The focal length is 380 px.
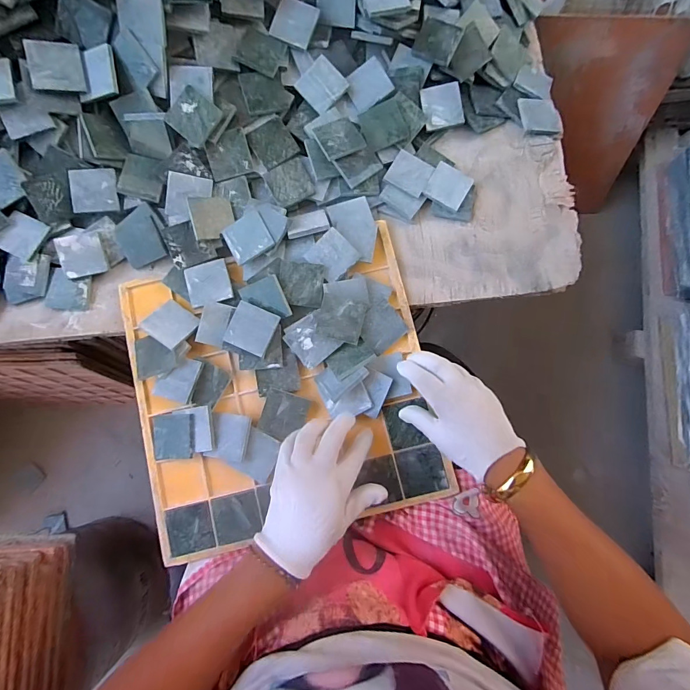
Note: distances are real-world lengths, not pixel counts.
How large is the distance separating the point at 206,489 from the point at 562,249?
500 mm

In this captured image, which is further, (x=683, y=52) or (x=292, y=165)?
(x=683, y=52)

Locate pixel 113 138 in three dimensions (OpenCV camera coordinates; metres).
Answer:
(-0.283, -0.253, 0.463)

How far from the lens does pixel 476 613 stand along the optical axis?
360mm

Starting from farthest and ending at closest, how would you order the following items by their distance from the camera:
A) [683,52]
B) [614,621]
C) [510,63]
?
[683,52]
[510,63]
[614,621]

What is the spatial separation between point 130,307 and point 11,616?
378mm

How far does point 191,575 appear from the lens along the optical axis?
0.41m

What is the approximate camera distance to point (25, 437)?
94.5 cm

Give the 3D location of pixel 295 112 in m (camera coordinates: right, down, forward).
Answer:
(-0.062, -0.294, 0.478)

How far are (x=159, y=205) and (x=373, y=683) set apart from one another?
1.677 ft

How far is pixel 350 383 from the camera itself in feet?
1.31

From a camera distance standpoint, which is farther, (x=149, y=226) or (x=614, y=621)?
(x=149, y=226)

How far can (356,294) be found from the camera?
42.9 cm

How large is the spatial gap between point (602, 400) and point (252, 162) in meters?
0.94

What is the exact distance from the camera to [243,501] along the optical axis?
0.42 metres

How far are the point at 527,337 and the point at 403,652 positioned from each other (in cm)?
96.4

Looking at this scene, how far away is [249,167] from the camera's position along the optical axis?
18.19 inches

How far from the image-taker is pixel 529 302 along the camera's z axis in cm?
109.2

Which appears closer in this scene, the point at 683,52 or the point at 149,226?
the point at 149,226

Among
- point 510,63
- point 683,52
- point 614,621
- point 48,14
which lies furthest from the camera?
point 683,52

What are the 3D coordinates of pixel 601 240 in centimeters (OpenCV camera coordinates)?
(64.3, -26.3, 95.1)

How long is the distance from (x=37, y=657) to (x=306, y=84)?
76.9 cm

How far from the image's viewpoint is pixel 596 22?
69.4 centimetres
